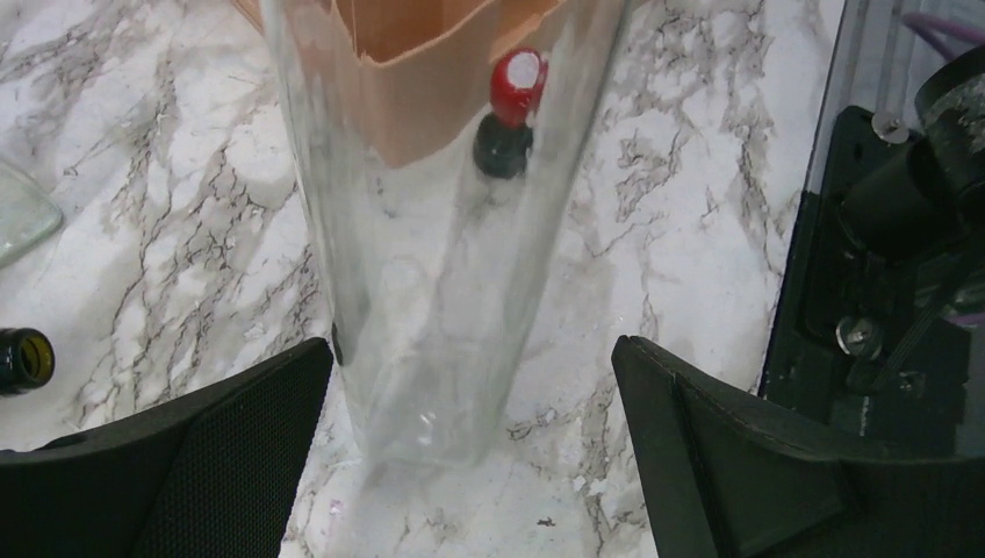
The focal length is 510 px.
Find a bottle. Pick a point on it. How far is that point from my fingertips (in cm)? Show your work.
Where the fingertips would meet: at (472, 349), depth ≈ 14.9 cm
Bottle: at (26, 345), depth ≈ 20.9 cm
Ahead = object depth - fingertip depth = 20.9 - 14.9 = 6.0 cm
Right of the fingertips ≈ -19.0 cm
Down from the fingertips ≈ 0.7 cm
Total distance = √(ahead² + right² + down²) = √(6.0² + (-19.0)² + 0.7²) = 19.9 cm
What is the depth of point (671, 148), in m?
0.352
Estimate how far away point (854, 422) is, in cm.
29.8
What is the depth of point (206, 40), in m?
0.328
